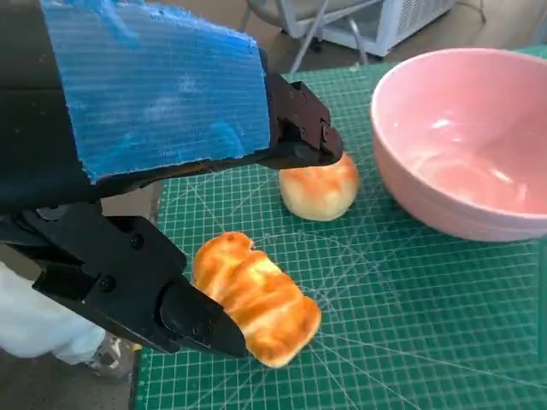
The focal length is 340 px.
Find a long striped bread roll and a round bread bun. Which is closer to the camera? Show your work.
Long striped bread roll: pixel (256, 297), depth ≈ 24.0 cm
Round bread bun: pixel (320, 190), depth ≈ 29.5 cm
Depths: 24.0 < 29.5
Closer to the camera: long striped bread roll
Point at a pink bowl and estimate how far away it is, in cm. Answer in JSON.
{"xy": [466, 141], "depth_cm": 34.9}
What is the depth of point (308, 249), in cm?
30.6
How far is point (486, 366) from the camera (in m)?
0.24
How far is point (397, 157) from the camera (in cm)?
24.3
